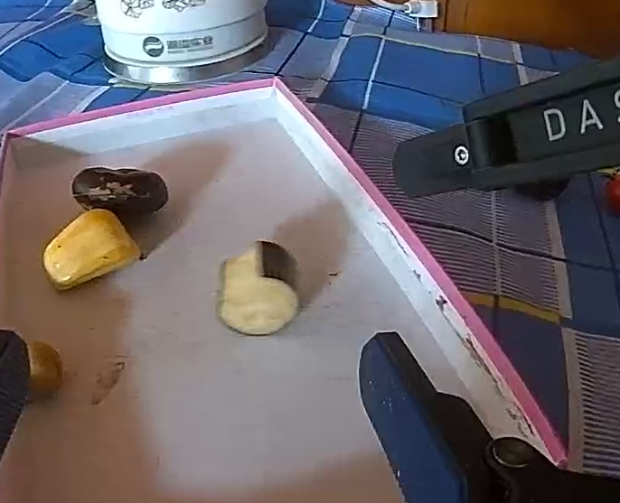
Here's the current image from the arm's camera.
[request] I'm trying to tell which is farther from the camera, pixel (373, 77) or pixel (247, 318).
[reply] Pixel (373, 77).
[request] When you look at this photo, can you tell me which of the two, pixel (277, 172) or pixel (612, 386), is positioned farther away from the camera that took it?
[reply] Pixel (277, 172).
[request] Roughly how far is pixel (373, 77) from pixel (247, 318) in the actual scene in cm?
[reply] 26.8 cm.
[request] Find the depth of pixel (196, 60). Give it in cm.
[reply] 42.2 cm.
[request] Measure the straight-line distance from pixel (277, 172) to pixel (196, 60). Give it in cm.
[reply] 15.6 cm.
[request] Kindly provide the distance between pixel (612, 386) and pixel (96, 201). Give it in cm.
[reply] 26.9 cm.
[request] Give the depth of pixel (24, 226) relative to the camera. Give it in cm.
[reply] 28.0 cm.
